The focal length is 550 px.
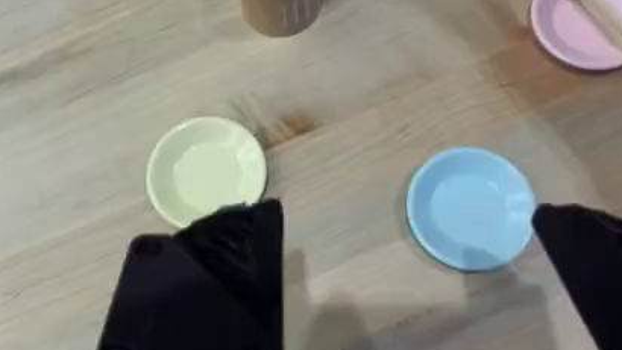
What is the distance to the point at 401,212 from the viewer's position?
0.362 meters

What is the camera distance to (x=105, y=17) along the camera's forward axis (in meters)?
0.408

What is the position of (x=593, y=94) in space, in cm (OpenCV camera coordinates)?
(19.0, -5.4, 38.2)

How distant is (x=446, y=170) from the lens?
1.187 feet

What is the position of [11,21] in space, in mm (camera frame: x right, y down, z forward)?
(-227, -116, 408)

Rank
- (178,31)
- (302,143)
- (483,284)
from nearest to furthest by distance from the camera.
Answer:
(483,284) → (302,143) → (178,31)

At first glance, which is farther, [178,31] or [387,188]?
[178,31]

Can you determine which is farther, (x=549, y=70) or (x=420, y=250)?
(x=549, y=70)

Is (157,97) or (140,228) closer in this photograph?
(140,228)

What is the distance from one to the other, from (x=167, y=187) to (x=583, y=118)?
0.920 feet

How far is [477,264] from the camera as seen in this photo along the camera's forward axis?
1.120 feet

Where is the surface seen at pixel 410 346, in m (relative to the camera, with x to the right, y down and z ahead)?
(0.060, 0.104, 0.338)

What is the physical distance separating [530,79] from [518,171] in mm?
73

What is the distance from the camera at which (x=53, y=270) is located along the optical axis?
1.164 ft

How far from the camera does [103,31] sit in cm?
40.5

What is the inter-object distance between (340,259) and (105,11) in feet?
0.834

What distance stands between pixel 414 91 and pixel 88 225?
23.9 cm

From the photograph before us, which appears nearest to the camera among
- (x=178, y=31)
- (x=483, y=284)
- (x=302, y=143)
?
(x=483, y=284)

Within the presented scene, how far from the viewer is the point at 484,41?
0.395m

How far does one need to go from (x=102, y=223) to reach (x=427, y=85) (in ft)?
0.788

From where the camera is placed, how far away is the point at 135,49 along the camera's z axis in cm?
39.9

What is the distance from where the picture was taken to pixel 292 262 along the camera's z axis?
1.160ft

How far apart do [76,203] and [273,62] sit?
6.61 inches
